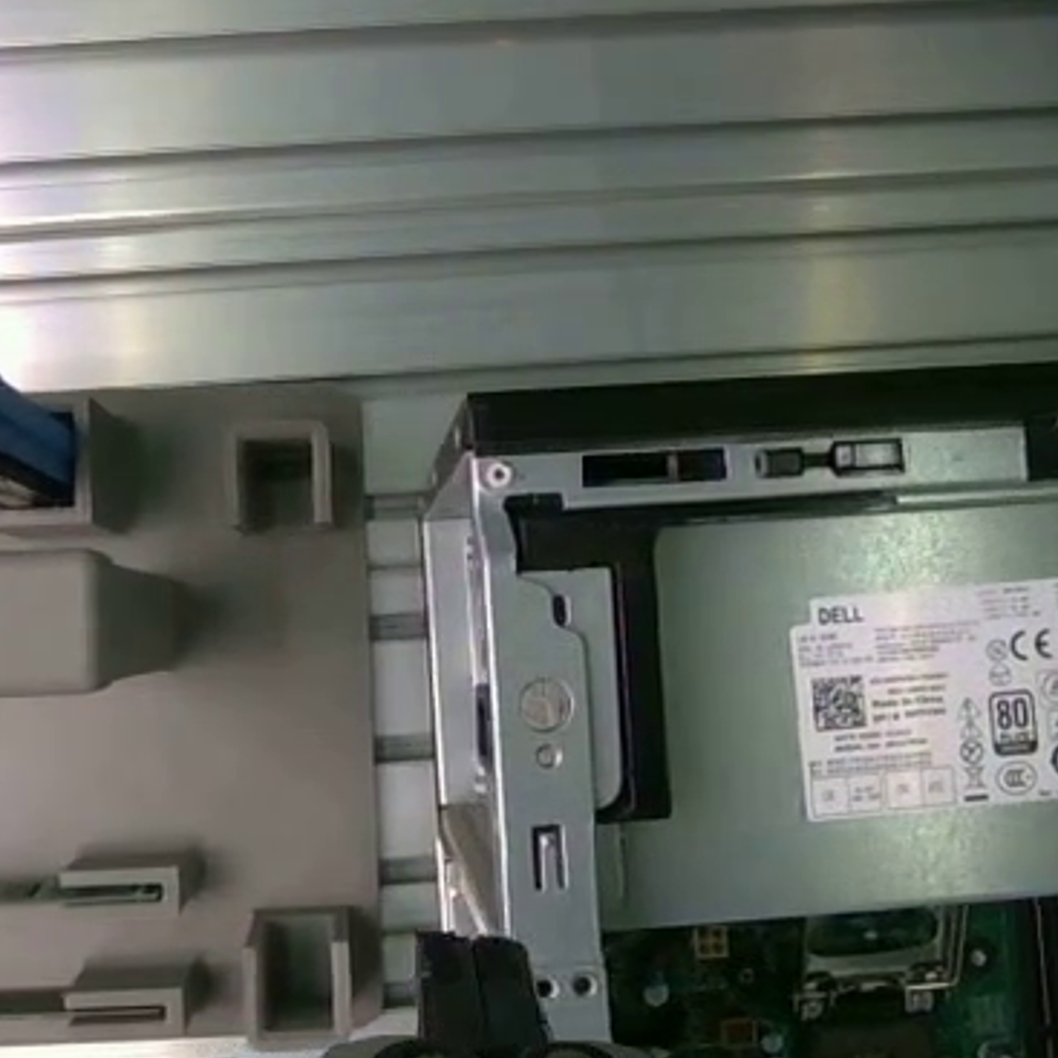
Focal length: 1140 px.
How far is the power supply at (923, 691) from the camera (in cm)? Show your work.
Physical size ≈ 7.6 cm
Opposite edges: (908, 503), (940, 900)
Size in pixels = √((940 − 908)² + (900 − 503)²) = 398 px
Depth = focal length × physical size ÷ size in pixels = 1140 × 7.6 ÷ 398 = 21.8 cm
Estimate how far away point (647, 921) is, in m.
0.21
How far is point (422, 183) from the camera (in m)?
0.38
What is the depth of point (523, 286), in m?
0.38
